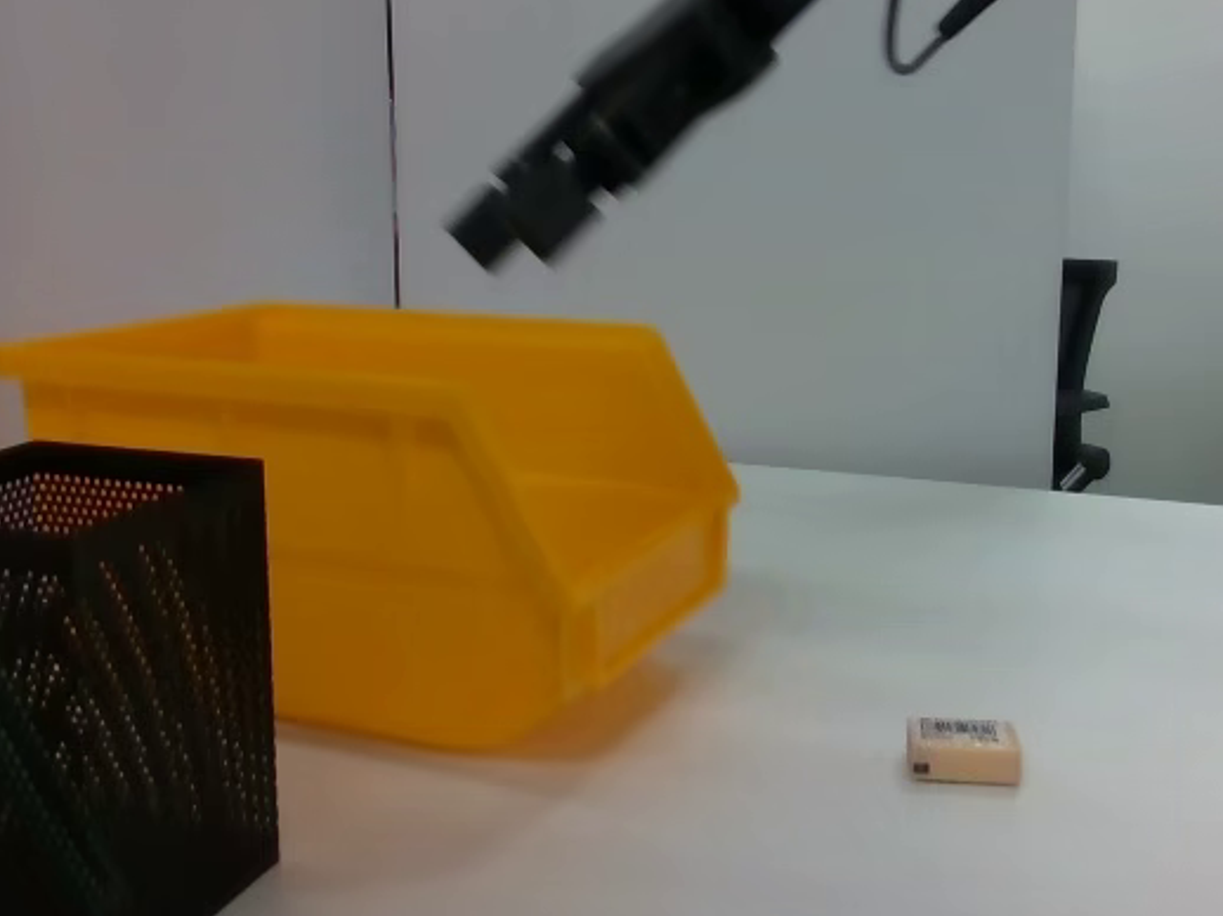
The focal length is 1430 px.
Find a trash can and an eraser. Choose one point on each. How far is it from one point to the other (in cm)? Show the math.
Trash can: pixel (393, 492), depth ≈ 43.2 cm
Eraser: pixel (966, 749), depth ≈ 43.3 cm
Difference across the image ≈ 18.8 cm
Depth difference = 43.3 - 43.2 = 0.1 cm
Total distance = √(difference across the image² + depth difference²) = √(18.8² + 0.1²) = 18.8 cm
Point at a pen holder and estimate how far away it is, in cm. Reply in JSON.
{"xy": [86, 702], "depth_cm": 32.0}
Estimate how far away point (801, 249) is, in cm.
84.2
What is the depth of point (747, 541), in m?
0.69
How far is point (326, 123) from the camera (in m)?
0.82
